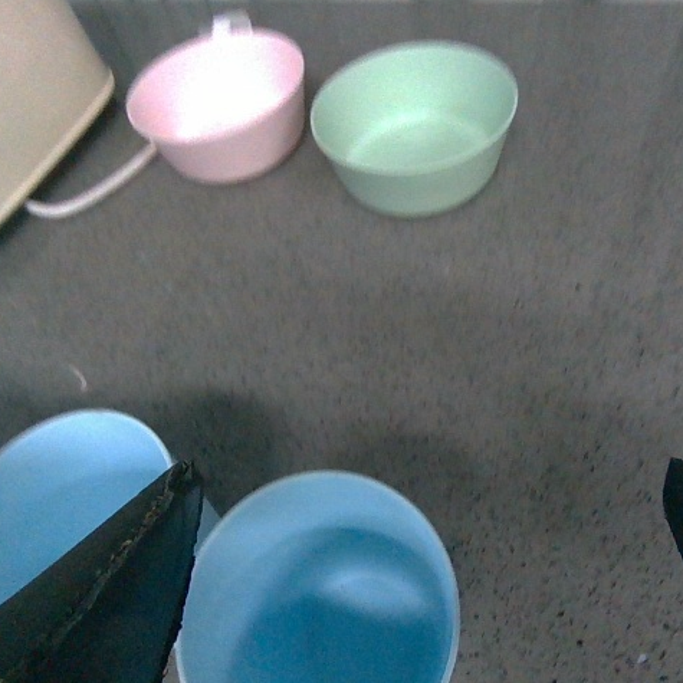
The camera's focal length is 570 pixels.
Robot, is the green bowl at (413, 121) under 10 cm from your finger tips?

no

Robot, is the shallow pink bowl at (220, 104) under 81 cm from your finger tips?

yes

